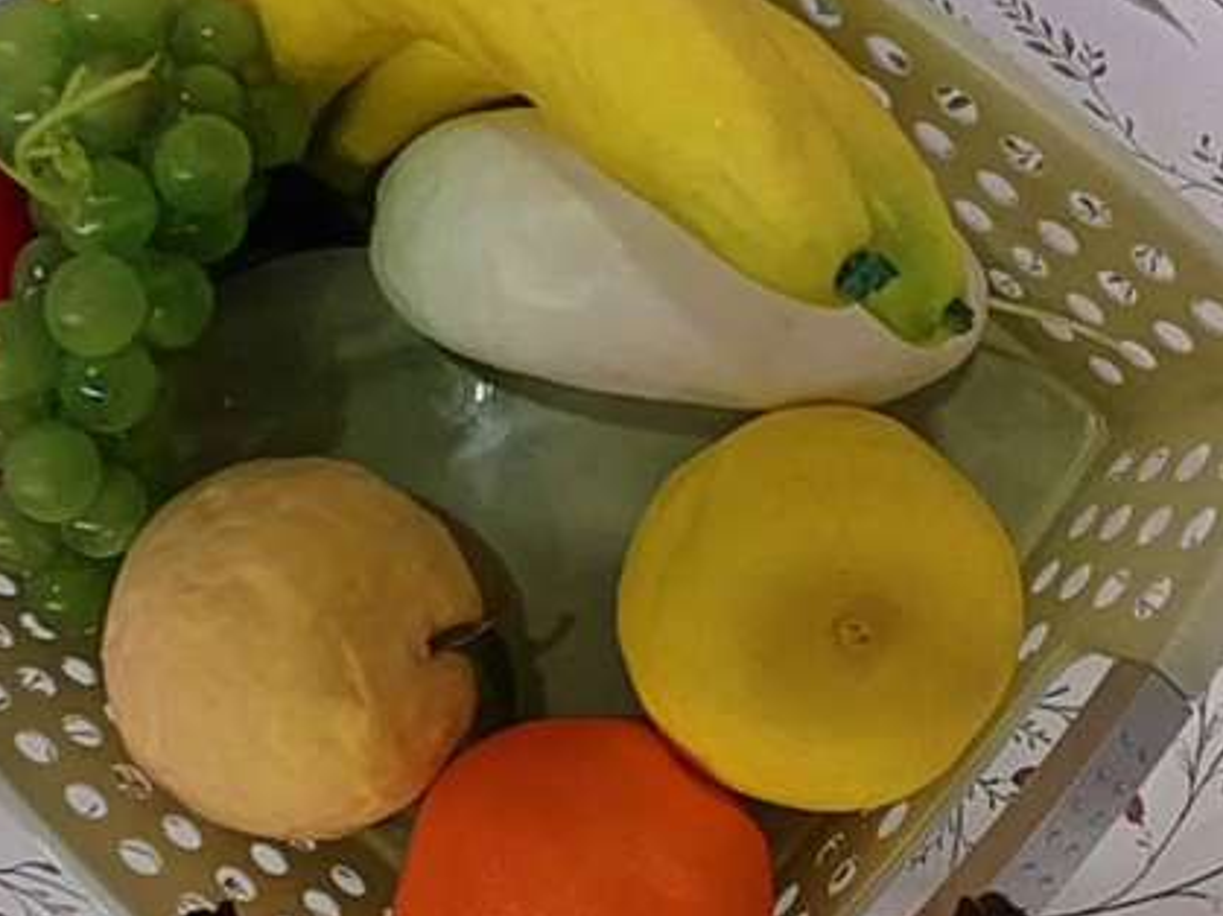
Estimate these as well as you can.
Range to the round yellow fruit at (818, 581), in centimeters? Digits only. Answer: 15.3
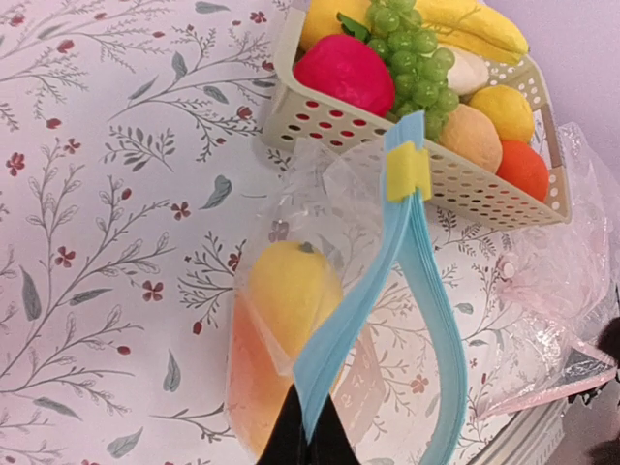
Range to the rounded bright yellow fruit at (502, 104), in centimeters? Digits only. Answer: 27.1
